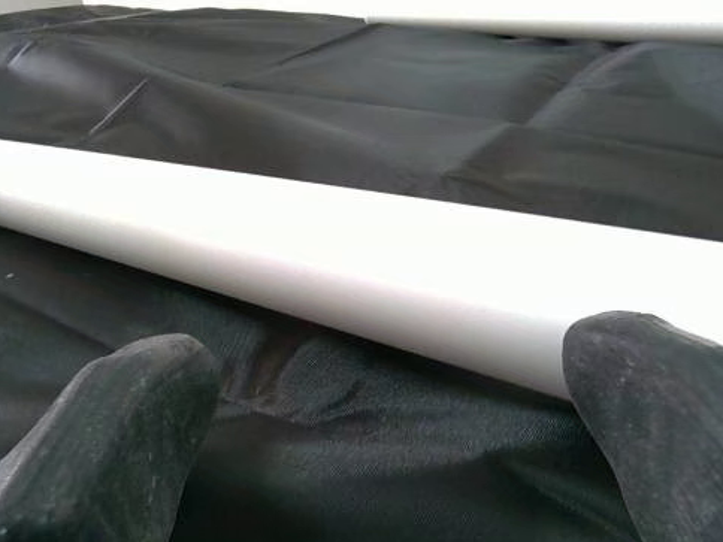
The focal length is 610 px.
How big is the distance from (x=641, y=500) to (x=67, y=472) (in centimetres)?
6.9

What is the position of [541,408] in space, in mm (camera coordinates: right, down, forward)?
(34, 26, 115)

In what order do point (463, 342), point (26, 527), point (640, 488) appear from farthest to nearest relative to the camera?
point (463, 342) > point (640, 488) > point (26, 527)

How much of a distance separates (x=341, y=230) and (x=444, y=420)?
45mm

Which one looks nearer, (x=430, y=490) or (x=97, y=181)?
(x=430, y=490)

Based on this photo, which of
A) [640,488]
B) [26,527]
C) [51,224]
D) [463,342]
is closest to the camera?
[26,527]

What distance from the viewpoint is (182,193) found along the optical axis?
0.496 feet

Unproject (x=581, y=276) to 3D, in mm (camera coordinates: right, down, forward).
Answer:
(40, 1, 110)

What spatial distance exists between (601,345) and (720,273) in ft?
0.107

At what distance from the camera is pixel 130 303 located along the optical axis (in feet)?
0.506

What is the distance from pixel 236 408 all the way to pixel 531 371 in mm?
61

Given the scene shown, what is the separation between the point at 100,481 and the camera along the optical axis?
0.201 feet

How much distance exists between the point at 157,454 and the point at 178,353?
16 mm

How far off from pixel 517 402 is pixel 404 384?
0.91 inches

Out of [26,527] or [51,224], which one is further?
[51,224]

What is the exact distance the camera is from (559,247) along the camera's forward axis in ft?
0.381

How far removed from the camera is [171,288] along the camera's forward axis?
160 millimetres

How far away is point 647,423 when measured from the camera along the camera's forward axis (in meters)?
0.077

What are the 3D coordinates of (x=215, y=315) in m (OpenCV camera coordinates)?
(-0.037, 0.011, 0.151)

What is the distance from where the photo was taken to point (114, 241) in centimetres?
15.5

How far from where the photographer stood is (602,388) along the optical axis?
0.295 feet

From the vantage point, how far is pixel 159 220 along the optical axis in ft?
0.485

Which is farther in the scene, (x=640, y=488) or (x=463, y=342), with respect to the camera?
(x=463, y=342)
